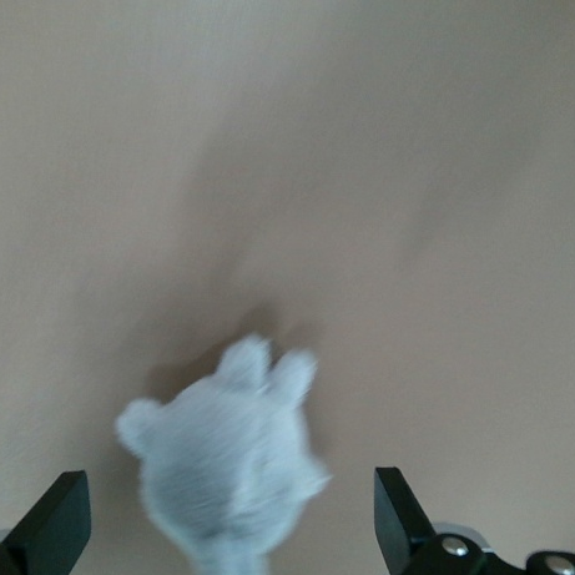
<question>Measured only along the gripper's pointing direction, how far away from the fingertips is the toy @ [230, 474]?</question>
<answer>37 mm</answer>
